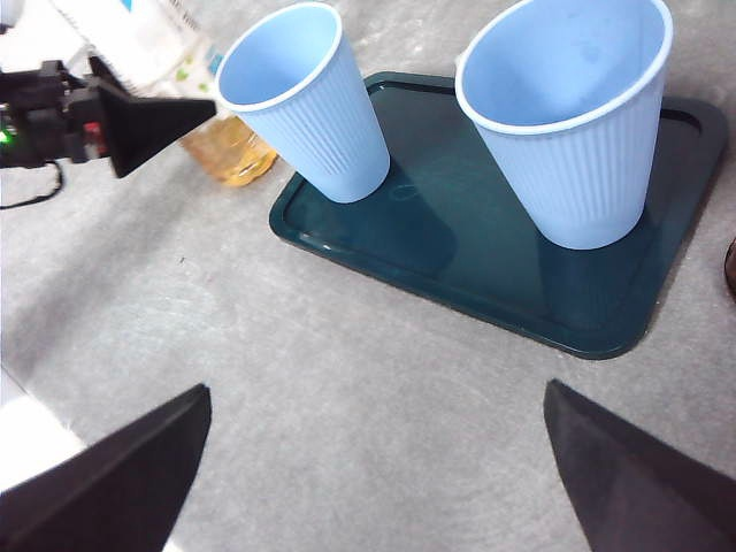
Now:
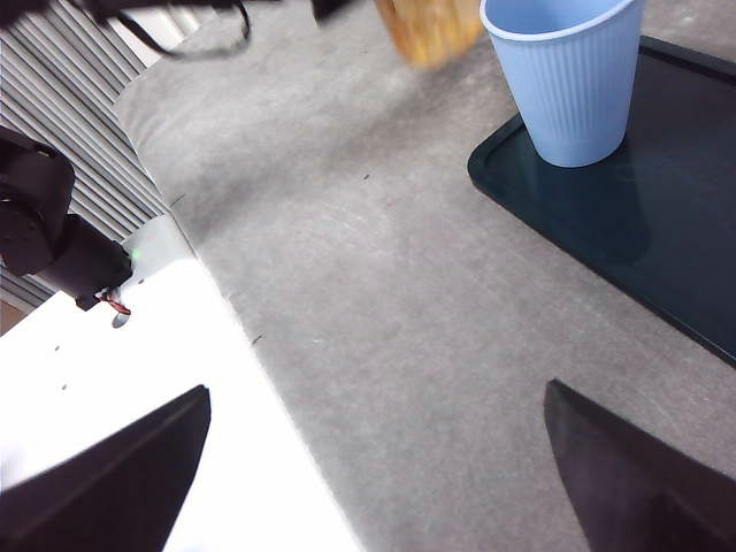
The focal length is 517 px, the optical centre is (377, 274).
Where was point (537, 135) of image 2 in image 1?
[316, 181]
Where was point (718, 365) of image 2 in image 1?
[506, 335]
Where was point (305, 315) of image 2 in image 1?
hidden
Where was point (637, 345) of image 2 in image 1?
[443, 340]
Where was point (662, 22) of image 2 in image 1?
[400, 55]
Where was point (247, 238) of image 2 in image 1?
[76, 358]
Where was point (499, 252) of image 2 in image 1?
[316, 294]
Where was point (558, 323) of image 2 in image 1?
[378, 343]
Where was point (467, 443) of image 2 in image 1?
[327, 485]
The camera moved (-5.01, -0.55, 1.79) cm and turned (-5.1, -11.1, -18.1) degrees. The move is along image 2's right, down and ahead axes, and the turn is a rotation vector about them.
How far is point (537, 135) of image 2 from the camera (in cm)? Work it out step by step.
Same point in image 1: (316, 181)
Lens distortion: small
Without the rotation = (316, 181) rotated by (5.1, 11.1, 18.1) degrees = (455, 134)
Parallax in x = 455 - 537 = -82 px
Pixels from centre = 455 - 377 = 78 px
Depth = (focal length × move right - pixels from centre × move ahead) / parallax = (517 × (-5.01) - 78 × 1.79) / (-82) = (-2590.17 - 139.62) / (-82) = -2729.79 / (-82) = 33.3 cm
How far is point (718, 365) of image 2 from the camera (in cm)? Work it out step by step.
Same point in image 1: (506, 335)
Lens distortion: small
Without the rotation = (506, 335) rotated by (5.1, 11.1, 18.1) degrees = (595, 347)
Parallax in x = 595 - 718 = -123 px
Pixels from centre = 595 - 377 = 218 px
Depth = (focal length × move right - pixels from centre × move ahead) / parallax = (517 × (-5.01) - 218 × 1.79) / (-123) = (-2590.17 - 390.22) / (-123) = -2980.39 / (-123) = 24.2 cm
